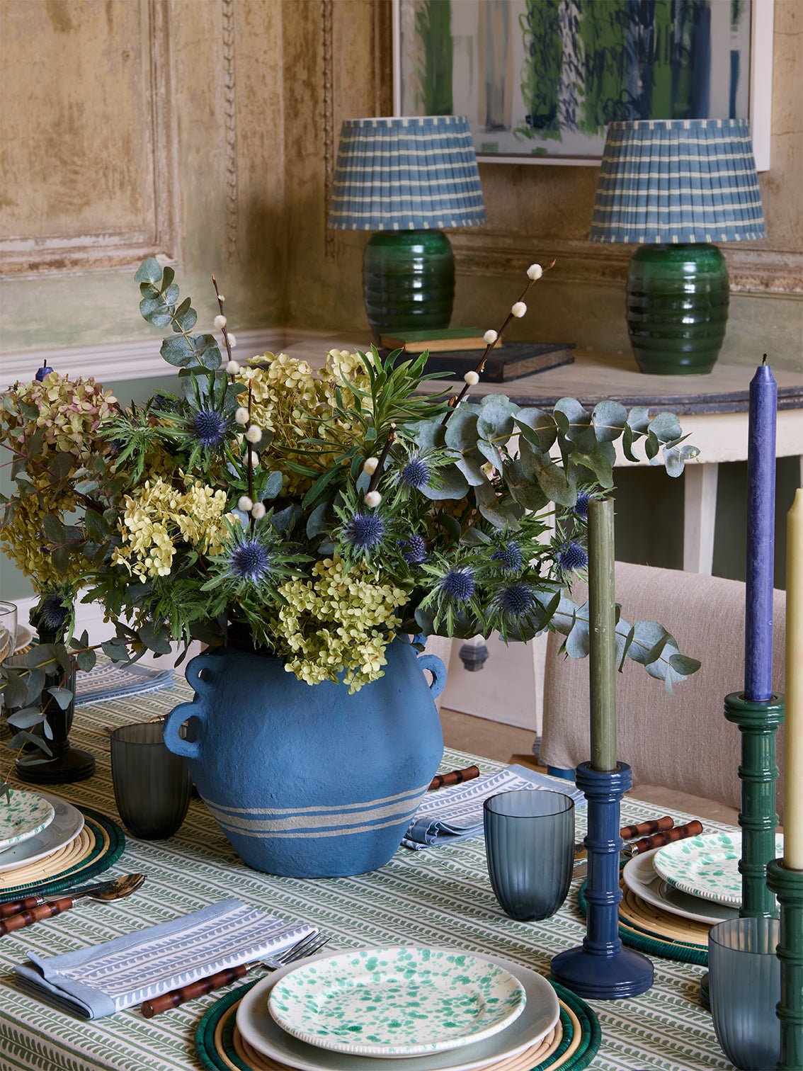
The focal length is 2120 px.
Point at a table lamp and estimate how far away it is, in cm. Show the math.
Pixel: (678, 230)
Edge pixels: (675, 374), (680, 119)
Span in the image = sqrt((680 - 675)^2 + (374 - 119)^2) = 255 px
Real span ≈ 45.0 cm
Distance from the camera = focal length * real span / span in the image = 2120 * 45.0 / 255 = 374.1 cm
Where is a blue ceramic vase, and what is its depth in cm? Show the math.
Pixel: (309, 757)
Edge pixels: (166, 742), (436, 770)
Span in the image = sqrt((436 - 166)^2 + (770 - 742)^2) = 271 px
Real span ≈ 24.7 cm
Distance from the camera = focal length * real span / span in the image = 2120 * 24.7 / 271 = 193.2 cm
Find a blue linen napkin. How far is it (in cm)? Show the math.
Pixel: (158, 958)
Edge pixels: (23, 989), (311, 926)
Span in the image = sqrt((311 - 23)^2 + (989 - 926)^2) = 295 px
Real span ≈ 24.9 cm
Distance from the camera = focal length * real span / span in the image = 2120 * 24.9 / 295 = 178.9 cm
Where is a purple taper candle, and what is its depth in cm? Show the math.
Pixel: (760, 533)
Edge pixels: (757, 700), (763, 360)
Span in the image = sqrt((763 - 757)^2 + (700 - 360)^2) = 340 px
Real span ≈ 25.3 cm
Distance from the camera = focal length * real span / span in the image = 2120 * 25.3 / 340 = 157.8 cm
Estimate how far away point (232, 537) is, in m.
1.84
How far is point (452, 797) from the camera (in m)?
2.19
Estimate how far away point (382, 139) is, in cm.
406.9
